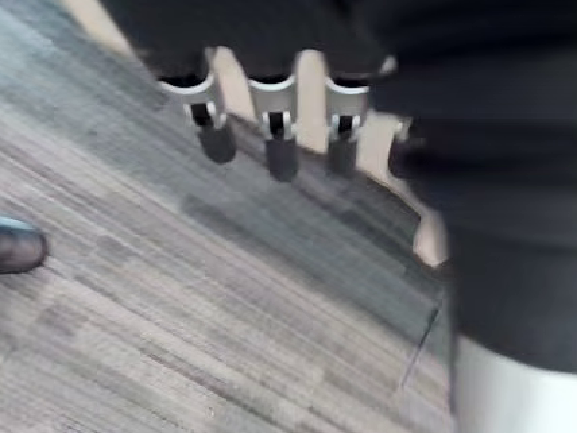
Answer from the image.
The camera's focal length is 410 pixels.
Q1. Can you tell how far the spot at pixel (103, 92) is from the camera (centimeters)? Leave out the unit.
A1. 54.7

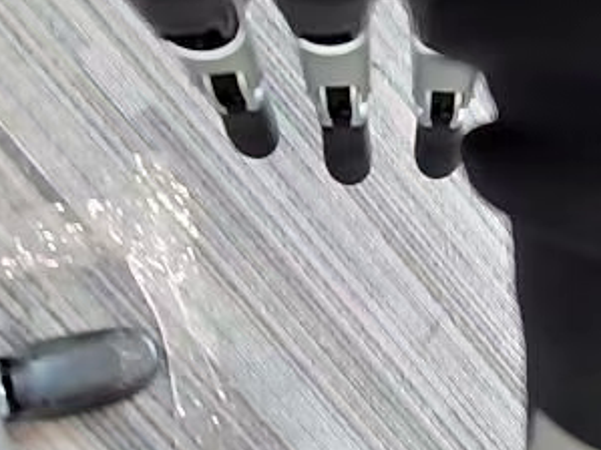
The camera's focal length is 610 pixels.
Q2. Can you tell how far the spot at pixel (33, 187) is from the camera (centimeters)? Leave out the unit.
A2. 57.0

